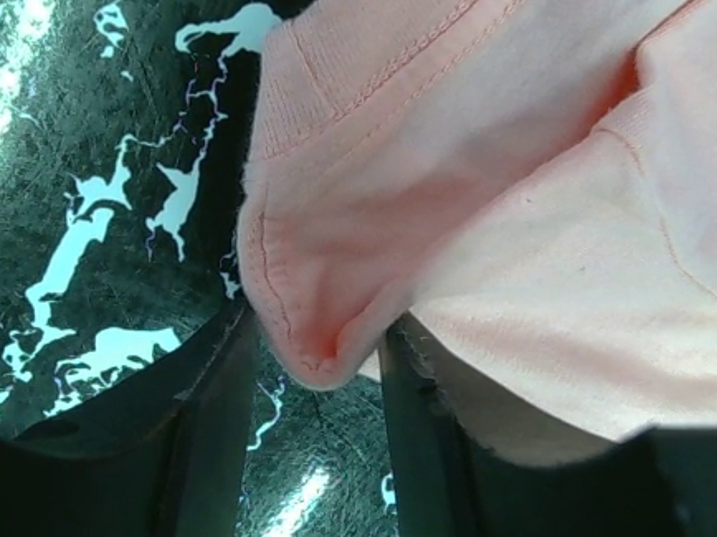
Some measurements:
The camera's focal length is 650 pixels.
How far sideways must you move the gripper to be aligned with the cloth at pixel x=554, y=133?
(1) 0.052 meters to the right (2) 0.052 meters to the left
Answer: 1
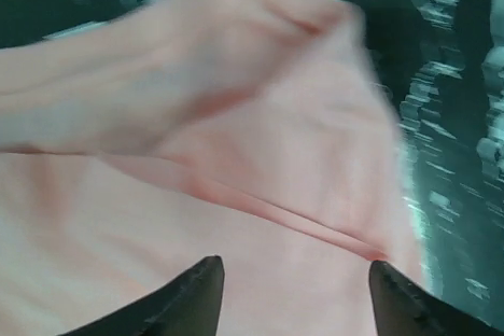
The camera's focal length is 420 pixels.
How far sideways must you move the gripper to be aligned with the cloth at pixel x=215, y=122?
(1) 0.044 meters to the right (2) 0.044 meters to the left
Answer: 2
